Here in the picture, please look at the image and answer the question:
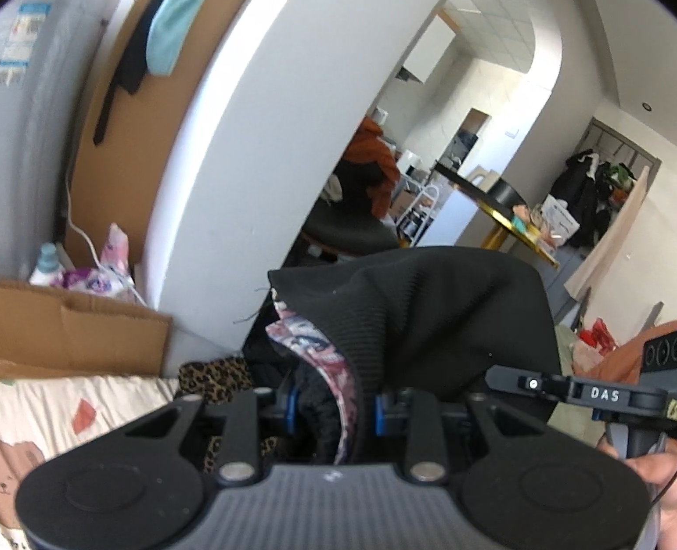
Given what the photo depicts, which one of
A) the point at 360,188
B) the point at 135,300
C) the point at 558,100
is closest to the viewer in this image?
the point at 135,300

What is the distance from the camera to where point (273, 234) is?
2.068 ft

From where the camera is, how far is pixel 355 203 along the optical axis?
113.5 centimetres

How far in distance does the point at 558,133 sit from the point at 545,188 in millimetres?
448

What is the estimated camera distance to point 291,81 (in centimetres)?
45.0

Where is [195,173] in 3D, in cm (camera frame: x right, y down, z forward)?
(-23.1, -16.8, 46.9)

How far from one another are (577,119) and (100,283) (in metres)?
2.672

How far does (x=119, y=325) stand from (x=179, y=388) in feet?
0.707

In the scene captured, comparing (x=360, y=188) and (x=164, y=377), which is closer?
(x=164, y=377)

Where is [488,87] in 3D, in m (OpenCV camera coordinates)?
(1.422, -1.811, 2.443)

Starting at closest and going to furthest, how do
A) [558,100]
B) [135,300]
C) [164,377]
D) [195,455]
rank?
[195,455] → [135,300] → [164,377] → [558,100]

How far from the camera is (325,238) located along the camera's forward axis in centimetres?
82.4

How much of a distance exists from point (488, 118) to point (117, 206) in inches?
114.66

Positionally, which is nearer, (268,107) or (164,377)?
(268,107)

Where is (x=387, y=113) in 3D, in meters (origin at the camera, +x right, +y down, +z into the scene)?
(0.457, -1.523, 2.743)

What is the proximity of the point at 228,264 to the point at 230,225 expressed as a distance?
0.088 m

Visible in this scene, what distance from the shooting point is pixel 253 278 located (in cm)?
67.3

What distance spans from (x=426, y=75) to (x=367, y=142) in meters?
2.003

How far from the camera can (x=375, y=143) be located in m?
1.035

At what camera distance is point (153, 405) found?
0.549 m

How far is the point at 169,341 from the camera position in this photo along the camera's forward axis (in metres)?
0.631

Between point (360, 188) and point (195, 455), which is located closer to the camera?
point (195, 455)

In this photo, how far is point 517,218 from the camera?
870mm
